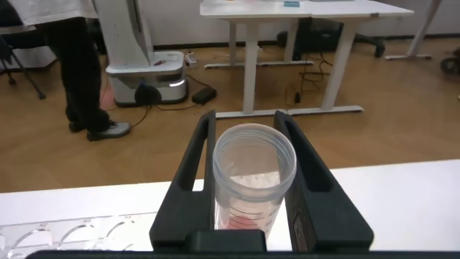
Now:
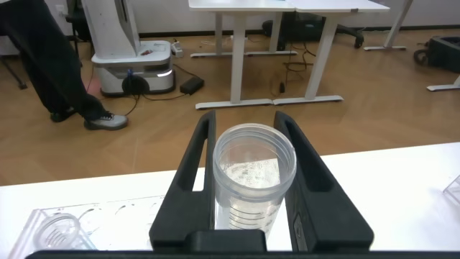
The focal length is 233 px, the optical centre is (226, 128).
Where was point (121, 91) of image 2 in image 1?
[133, 100]
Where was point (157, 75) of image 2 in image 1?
[169, 85]
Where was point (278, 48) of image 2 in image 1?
[293, 58]
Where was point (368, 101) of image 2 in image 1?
[391, 112]
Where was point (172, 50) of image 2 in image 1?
[186, 61]
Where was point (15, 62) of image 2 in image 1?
[37, 74]
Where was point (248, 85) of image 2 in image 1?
[262, 95]
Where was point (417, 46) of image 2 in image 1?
[445, 54]
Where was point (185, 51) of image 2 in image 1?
[199, 62]
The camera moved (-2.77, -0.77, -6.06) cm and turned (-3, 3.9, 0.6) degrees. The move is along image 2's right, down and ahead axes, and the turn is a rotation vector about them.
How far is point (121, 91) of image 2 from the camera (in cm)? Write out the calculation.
Same point in image 1: (133, 100)
Lens distortion: small
Corrected for the turn = (133, 100) rotated by (3, -3.9, -0.6) degrees = (113, 88)
Disparity in x = 113 − 121 = -8 px, too small to triangulate
Estimated depth ≈ 181.8 cm
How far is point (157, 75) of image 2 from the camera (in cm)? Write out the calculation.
Same point in image 1: (169, 85)
Lens distortion: small
Corrected for the turn = (169, 85) rotated by (3, -3.9, -0.6) degrees = (151, 72)
Disparity in x = 151 − 157 = -6 px, too small to triangulate
Estimated depth ≈ 178.7 cm
